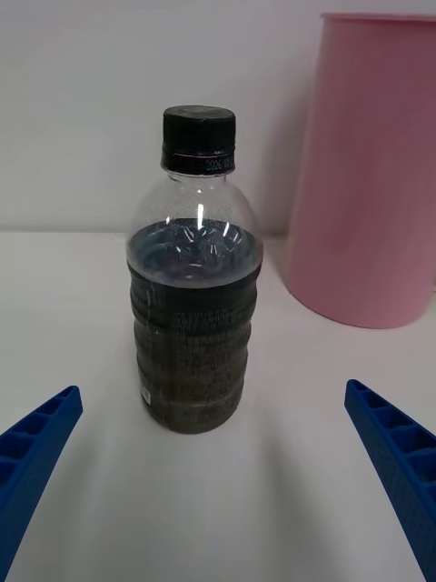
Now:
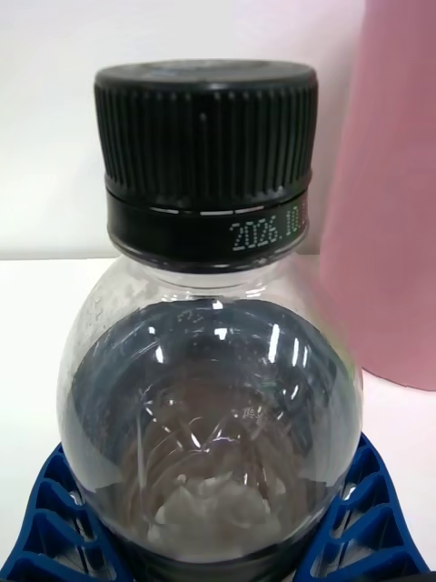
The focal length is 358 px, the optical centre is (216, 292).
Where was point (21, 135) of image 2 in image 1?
[60, 129]
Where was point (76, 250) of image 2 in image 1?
[96, 225]
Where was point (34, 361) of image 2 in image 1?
[70, 300]
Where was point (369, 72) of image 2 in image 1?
[318, 96]
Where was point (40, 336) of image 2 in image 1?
[72, 284]
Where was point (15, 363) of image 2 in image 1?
[56, 300]
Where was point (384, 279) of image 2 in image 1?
[330, 239]
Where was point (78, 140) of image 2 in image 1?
[105, 135]
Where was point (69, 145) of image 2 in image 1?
[98, 139]
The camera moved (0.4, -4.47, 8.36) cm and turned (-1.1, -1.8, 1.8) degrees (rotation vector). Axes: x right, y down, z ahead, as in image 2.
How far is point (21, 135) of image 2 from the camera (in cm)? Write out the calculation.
Match in image 1: (60, 129)
Lens distortion: small
With the camera's turn undone = (60, 129) rotated by (1.1, 1.8, -1.8) degrees = (67, 128)
Shift in x = 67 − 21 = 46 px
Pixels from centre = 67 − 216 = -149 px
Depth = (focal length × move right − pixels from centre × move ahead) ÷ shift = (358 × 0.4 − (-149) × 8.36) ÷ 46 = (143.2 − (-1245.64)) ÷ 46 = 1388.84 ÷ 46 = 30.2 cm
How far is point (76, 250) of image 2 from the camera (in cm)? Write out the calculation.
Match in image 1: (96, 225)
Lens distortion: small
With the camera's turn undone = (96, 225) rotated by (1.1, 1.8, -1.8) degrees = (106, 222)
Shift in x = 106 − 76 = 30 px
Pixels from centre = 106 − 216 = -110 px
Depth = (focal length × move right − pixels from centre × move ahead) ÷ shift = (358 × 0.4 − (-110) × 8.36) ÷ 30 = (143.2 − (-919.6)) ÷ 30 = 1062.8 ÷ 30 = 35.4 cm
